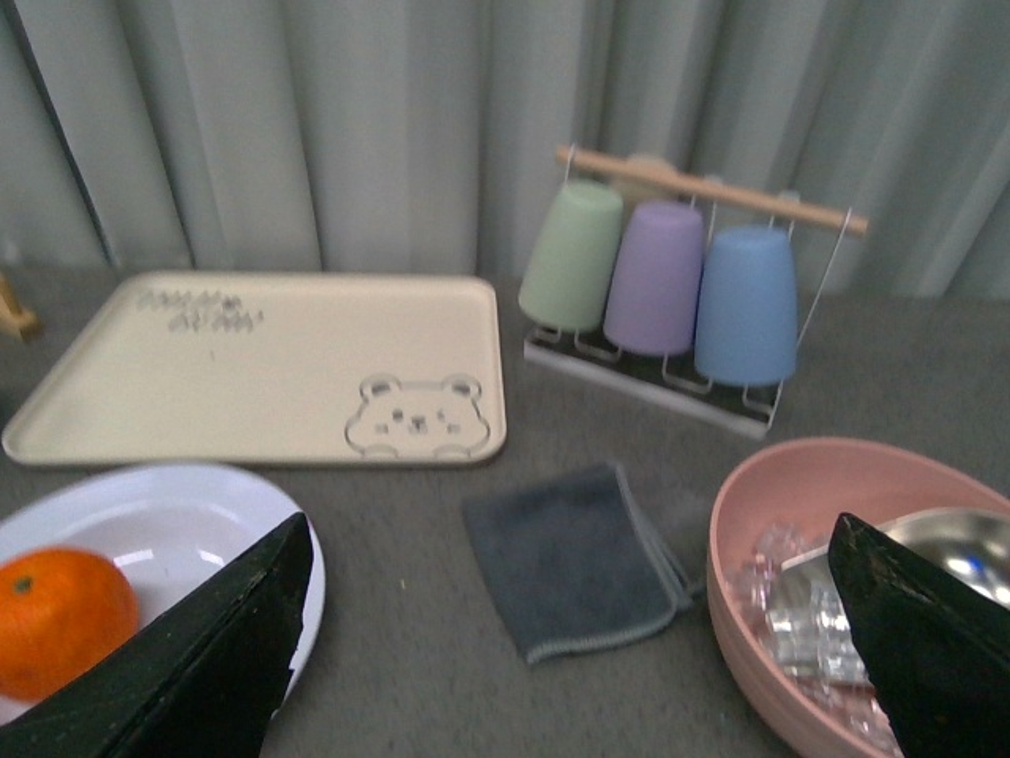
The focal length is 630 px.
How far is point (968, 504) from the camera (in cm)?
37.0
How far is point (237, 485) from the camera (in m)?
0.42
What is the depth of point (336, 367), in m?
0.59
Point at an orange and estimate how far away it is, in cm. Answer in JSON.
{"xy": [68, 604], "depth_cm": 31.0}
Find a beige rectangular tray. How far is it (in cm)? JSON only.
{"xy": [209, 367], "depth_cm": 57.8}
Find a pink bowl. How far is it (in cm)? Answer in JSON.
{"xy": [800, 482], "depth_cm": 40.2}
